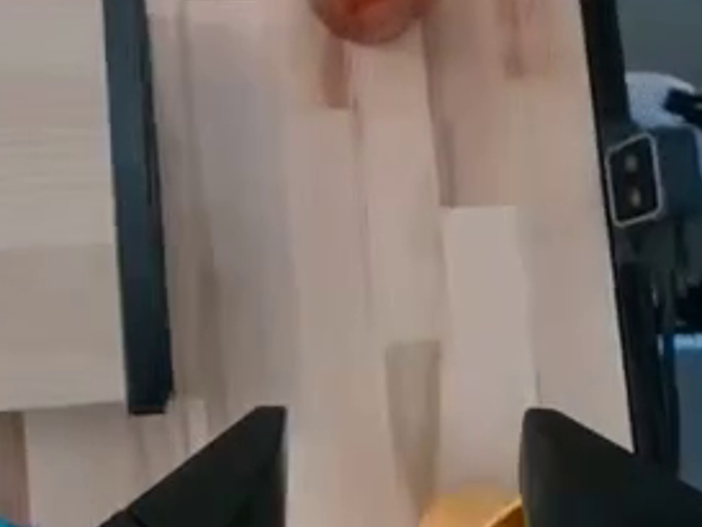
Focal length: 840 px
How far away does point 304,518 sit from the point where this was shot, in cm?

Roughly 42.3 centimetres from the viewpoint.

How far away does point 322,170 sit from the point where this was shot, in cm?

Roughly 44.9 centimetres from the viewpoint.

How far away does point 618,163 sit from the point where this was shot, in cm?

Roughly 45.4 centimetres from the viewpoint.

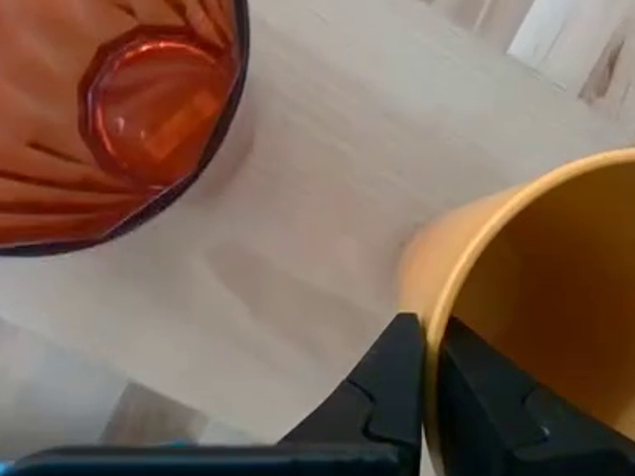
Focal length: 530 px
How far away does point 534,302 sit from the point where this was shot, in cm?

Roughly 16.7 centimetres from the viewpoint.

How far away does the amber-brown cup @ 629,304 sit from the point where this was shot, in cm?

Roughly 13.8 centimetres from the viewpoint.

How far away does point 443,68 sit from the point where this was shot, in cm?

Roughly 23.1 centimetres from the viewpoint.

